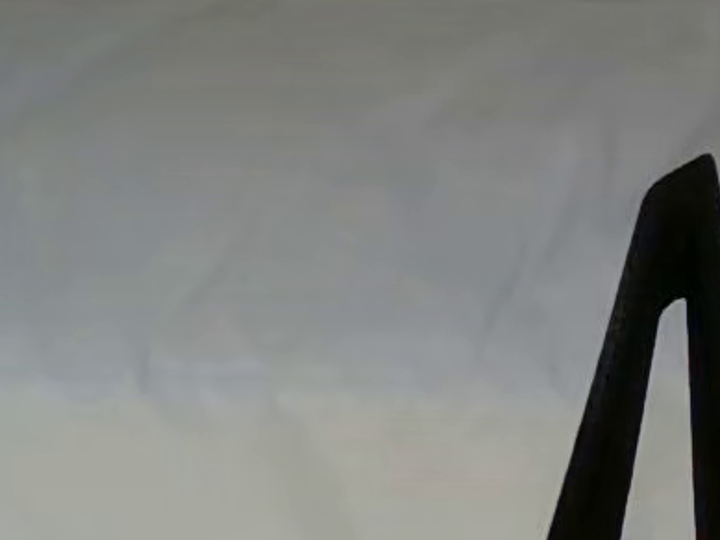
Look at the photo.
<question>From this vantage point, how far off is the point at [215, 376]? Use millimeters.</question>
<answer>370</answer>
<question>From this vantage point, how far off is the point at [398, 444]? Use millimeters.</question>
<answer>360</answer>
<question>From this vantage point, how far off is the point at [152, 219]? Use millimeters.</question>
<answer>393</answer>
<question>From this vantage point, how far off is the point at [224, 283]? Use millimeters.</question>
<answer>377</answer>
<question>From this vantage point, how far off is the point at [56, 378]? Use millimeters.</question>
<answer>388</answer>
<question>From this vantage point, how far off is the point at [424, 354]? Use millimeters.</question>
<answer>350</answer>
